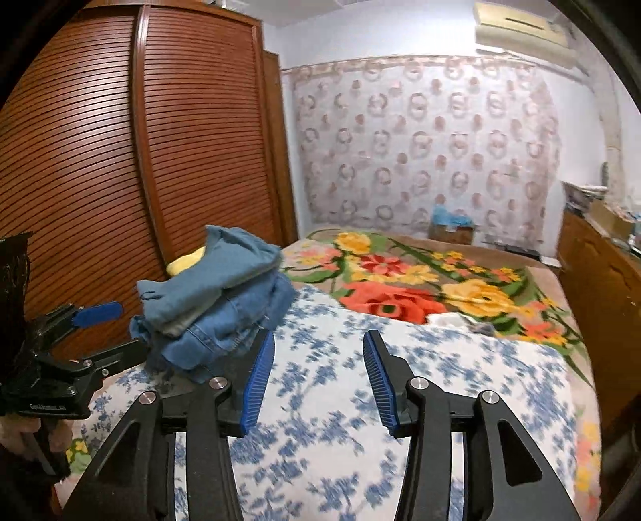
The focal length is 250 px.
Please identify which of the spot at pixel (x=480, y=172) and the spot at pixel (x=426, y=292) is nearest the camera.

the spot at pixel (x=426, y=292)

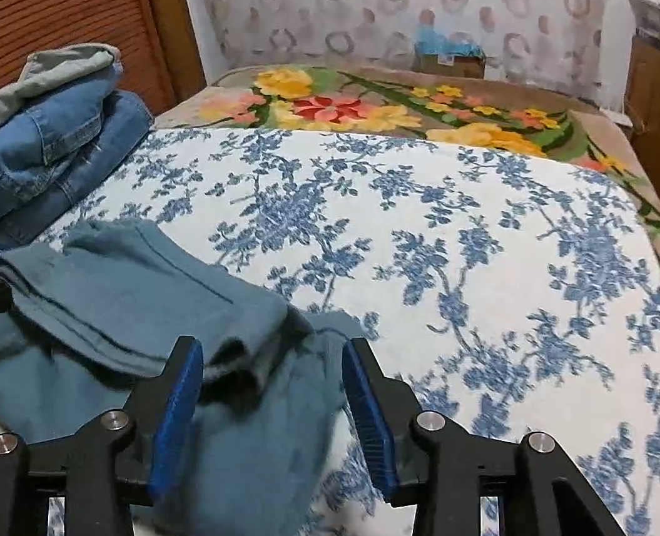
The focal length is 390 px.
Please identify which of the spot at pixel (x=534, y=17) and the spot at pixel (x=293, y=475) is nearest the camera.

the spot at pixel (x=293, y=475)

